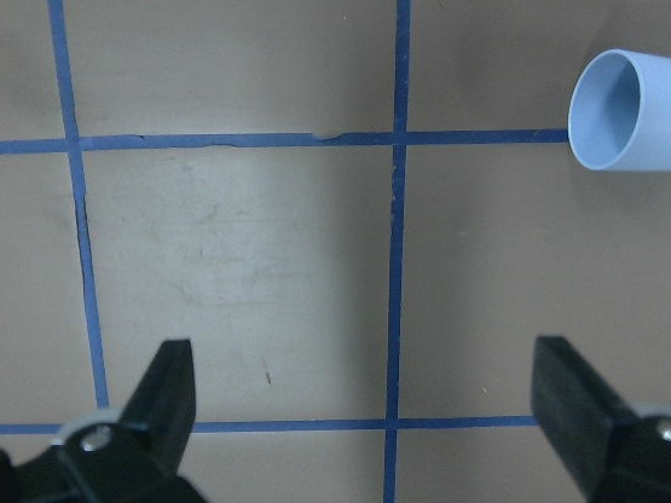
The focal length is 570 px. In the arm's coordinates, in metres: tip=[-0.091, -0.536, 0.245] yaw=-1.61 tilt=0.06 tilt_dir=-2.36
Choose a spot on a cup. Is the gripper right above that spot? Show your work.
Cup: at (659, 107)
Going straight down, the gripper lands at: (328, 175)
Error right in the image: about 0.195 m
Error up in the image: about 0.051 m
Image right, in the arm's axes = (cos(yaw), sin(yaw)) = (cos(-1.61), sin(-1.61)) = (-0.039, -0.999)
Image up, in the arm's axes = (-sin(yaw), cos(yaw)) = (0.999, -0.039)
Move = error right * image right + error up * image up = 0.195 * (-0.039, -0.999) + 0.051 * (0.999, -0.039) = (0.043, -0.197) m
Target = tip + move = (-0.091, -0.536) + (0.043, -0.197) = (-0.048, -0.733) m
Length of the move = sqrt(0.043^2 + (-0.197)^2) = 0.202 m
Lined up (within 0.02 m)? 0.202 >= 0.02, so no
